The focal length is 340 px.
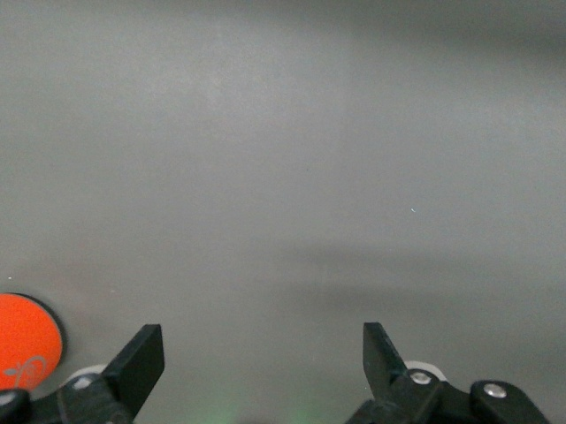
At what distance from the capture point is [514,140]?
1.861 ft

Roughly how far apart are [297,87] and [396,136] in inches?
7.19

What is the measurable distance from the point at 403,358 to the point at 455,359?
97mm

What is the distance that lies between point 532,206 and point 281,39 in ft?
1.672

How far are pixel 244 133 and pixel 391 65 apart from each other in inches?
10.29

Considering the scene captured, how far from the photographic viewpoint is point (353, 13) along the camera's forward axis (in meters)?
0.535

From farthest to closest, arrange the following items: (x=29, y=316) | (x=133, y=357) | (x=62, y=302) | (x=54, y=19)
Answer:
(x=62, y=302), (x=29, y=316), (x=54, y=19), (x=133, y=357)

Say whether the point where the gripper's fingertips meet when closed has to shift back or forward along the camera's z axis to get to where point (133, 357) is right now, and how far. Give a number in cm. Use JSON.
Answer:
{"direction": "back", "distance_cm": 3.9}

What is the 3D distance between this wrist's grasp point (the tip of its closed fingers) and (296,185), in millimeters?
436

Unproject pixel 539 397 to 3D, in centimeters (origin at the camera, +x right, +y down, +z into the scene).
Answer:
(48.3, 34.6, 65.0)

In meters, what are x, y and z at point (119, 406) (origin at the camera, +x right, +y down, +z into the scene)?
(-0.043, 0.050, 0.089)

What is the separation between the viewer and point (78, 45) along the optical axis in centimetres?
54.8

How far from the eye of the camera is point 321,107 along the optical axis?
0.561 metres

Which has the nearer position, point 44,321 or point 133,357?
point 133,357

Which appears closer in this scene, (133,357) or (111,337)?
(133,357)

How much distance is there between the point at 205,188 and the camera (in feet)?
1.925

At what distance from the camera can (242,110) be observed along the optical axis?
1.848ft

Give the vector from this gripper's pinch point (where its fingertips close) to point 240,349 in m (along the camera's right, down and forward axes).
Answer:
(-0.075, 0.188, 0.475)

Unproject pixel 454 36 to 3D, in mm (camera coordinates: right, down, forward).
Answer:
(267, -285, 539)

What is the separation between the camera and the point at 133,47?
0.548 metres

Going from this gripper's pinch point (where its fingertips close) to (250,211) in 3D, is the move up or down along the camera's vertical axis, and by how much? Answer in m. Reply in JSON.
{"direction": "up", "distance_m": 0.070}

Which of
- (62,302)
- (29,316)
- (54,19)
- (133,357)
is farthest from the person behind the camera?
(62,302)

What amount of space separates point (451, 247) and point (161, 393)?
1.995 ft

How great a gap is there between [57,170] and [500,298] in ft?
2.673

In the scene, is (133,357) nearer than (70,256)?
Yes

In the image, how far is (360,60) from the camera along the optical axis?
1.796 feet

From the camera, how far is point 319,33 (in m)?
0.541
